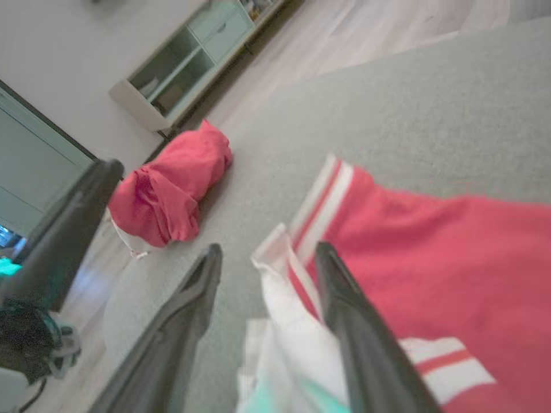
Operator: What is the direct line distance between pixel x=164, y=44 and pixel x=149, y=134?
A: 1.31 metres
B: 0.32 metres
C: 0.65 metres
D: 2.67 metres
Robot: C
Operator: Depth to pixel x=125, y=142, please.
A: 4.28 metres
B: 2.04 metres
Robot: B
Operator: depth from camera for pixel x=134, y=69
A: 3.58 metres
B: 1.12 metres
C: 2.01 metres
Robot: C
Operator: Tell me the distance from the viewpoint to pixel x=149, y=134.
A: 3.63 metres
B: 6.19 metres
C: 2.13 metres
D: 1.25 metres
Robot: C
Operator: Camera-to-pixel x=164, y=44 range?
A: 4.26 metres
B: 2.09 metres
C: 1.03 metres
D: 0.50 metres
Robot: B
